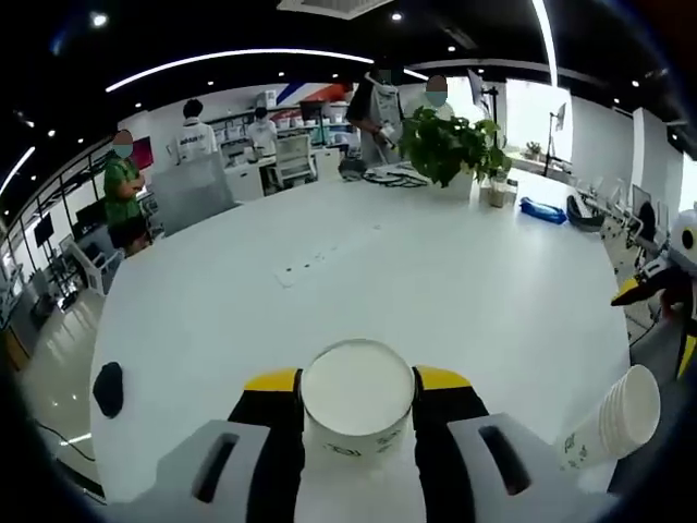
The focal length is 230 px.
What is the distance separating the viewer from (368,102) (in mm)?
1293

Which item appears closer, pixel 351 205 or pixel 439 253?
pixel 439 253

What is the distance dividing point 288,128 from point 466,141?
5286 millimetres

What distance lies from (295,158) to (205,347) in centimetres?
287.6

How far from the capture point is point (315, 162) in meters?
2.889

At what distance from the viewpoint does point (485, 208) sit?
24.72 inches

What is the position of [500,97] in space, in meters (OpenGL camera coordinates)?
(3.383, 3.775, -3.487)

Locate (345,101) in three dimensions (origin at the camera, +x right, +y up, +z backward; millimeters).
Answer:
(-220, 4243, -5095)

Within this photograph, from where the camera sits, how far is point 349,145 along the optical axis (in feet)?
16.525

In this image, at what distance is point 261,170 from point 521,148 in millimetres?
5141

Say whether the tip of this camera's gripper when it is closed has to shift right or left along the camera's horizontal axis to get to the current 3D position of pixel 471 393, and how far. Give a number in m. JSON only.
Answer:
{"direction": "right", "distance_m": 0.048}

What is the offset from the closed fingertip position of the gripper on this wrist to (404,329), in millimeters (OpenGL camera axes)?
(66, -35, -151)

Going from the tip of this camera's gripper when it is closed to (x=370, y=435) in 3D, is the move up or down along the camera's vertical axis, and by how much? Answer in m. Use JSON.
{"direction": "down", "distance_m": 0.018}

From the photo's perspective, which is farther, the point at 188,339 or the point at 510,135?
the point at 510,135

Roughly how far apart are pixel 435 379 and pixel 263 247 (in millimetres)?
487

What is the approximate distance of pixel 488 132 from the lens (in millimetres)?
560

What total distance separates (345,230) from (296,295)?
0.240 m

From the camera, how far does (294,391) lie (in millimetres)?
85

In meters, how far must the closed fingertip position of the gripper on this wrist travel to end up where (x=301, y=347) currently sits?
0.162

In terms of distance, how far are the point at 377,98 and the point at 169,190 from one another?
1.426 metres

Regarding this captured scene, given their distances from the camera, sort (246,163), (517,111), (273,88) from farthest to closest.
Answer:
(273,88) > (517,111) > (246,163)

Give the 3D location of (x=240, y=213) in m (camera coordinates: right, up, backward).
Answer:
(-0.419, 0.177, -0.764)

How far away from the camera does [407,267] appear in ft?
1.285

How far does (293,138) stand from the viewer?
8.441ft

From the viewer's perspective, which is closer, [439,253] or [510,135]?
[439,253]

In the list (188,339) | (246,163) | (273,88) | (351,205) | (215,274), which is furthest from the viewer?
(273,88)

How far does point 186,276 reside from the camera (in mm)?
419
